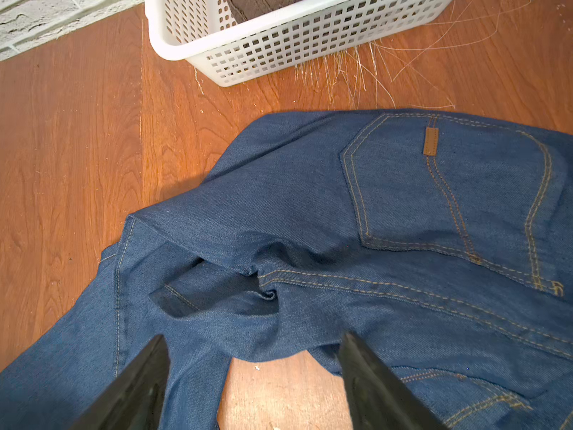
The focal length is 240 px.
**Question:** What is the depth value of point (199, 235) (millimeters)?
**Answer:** ~245 mm

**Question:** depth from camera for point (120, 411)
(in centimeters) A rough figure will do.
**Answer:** ~6 cm

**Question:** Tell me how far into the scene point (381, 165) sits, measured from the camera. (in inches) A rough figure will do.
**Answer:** ~11 in

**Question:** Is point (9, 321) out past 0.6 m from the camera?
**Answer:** no

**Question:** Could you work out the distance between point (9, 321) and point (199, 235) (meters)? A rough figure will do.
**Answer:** ~0.36 m

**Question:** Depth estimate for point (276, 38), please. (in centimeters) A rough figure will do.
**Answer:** ~25 cm

